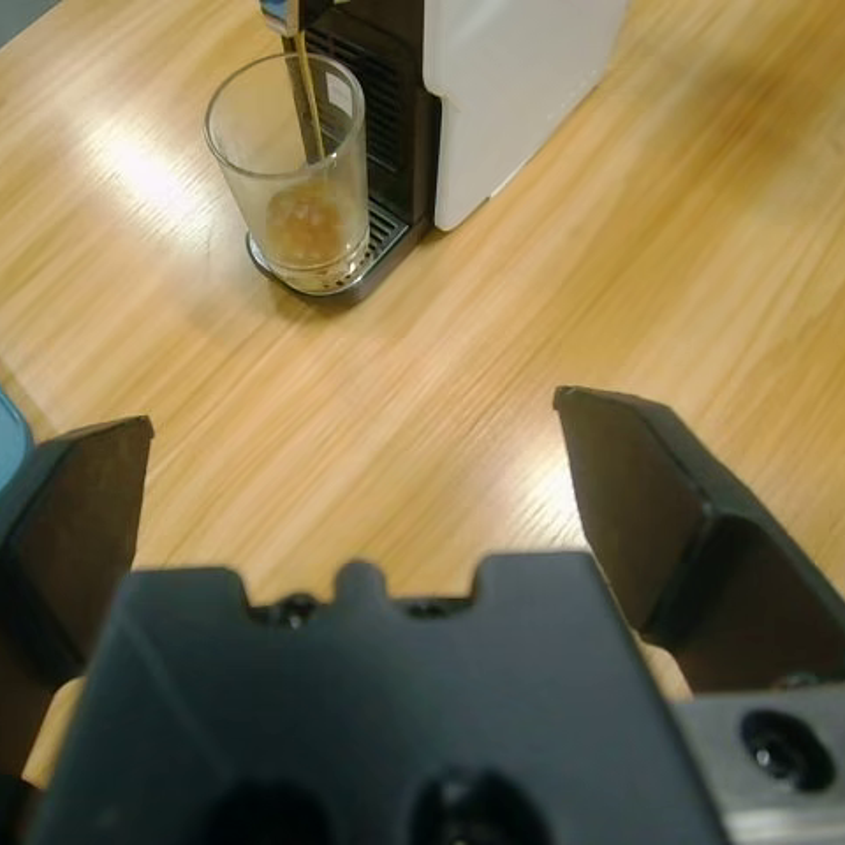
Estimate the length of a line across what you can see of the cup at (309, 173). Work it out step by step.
Real size ≈ 6.4 cm
Opposite edges: (226, 177), (365, 171)
Size in the image = √((365 - 226)² + (177 - 171)²) = 139 px
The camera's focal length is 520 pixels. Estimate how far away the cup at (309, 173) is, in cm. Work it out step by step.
Depth = focal length × real size / size in the image = 520 × 6.4 / 139 = 23.9 cm
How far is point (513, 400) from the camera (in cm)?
29.6
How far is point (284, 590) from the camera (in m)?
0.28
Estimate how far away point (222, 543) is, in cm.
28.8
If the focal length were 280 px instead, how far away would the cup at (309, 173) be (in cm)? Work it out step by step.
Depth = focal length × real size / size in the image = 280 × 6.4 / 139 = 12.9 cm
